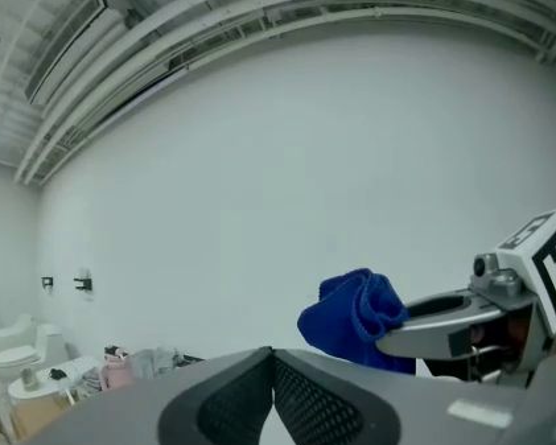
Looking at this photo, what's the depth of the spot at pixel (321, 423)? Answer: 5.4 cm
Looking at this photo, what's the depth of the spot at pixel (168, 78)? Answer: 122.0 cm
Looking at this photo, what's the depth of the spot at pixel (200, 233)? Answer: 99.3 cm
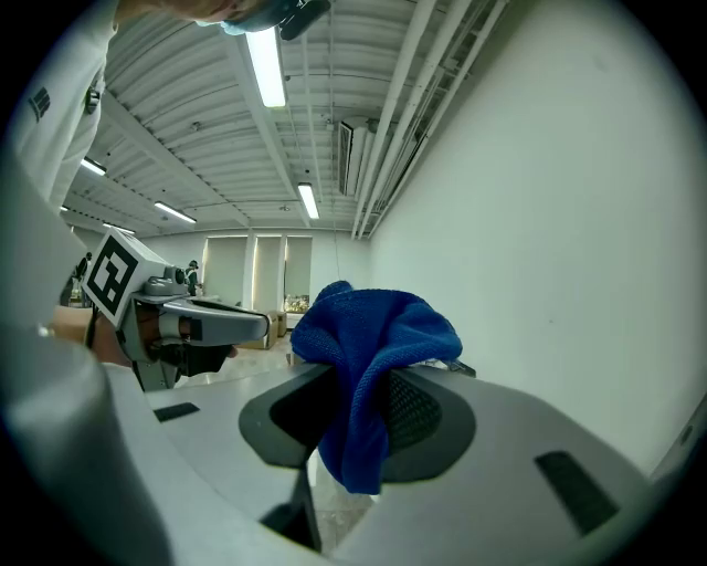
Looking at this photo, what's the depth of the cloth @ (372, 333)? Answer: 9.8 cm
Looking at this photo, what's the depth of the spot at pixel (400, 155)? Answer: 158.8 cm
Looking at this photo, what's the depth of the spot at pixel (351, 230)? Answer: 438.6 cm
